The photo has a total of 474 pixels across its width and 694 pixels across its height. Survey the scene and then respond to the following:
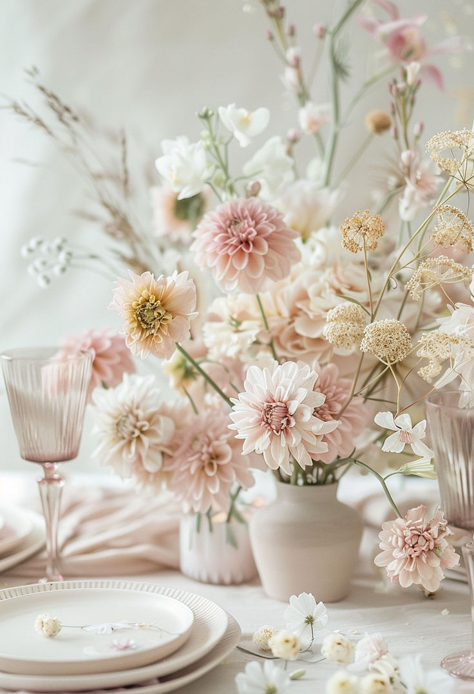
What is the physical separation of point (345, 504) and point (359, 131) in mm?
785

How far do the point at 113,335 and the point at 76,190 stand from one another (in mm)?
663

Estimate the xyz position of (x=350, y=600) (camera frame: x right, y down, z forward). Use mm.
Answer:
(125, 279, 840)

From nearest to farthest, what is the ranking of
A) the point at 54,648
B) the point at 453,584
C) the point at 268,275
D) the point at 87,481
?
the point at 54,648, the point at 268,275, the point at 453,584, the point at 87,481

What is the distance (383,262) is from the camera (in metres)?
0.93

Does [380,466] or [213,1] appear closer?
[380,466]

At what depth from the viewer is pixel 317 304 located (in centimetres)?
77

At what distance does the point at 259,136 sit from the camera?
1406mm

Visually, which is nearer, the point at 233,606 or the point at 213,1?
the point at 233,606

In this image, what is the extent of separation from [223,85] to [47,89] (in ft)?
1.12

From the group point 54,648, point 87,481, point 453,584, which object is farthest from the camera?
point 87,481

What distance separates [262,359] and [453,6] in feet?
2.95

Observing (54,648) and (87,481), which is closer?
(54,648)

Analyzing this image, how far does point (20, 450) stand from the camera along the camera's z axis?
838 mm

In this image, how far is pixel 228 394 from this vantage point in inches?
33.0

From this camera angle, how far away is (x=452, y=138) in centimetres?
61

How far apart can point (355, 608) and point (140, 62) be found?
3.49 ft

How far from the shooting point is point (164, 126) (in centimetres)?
144

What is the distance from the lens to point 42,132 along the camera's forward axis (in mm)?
1470

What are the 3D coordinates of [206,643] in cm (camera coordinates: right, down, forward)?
(-2, 24, 61)

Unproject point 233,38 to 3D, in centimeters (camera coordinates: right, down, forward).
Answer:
(-1, -56, 140)

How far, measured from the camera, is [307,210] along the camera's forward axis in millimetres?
870

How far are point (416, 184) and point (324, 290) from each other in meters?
0.14
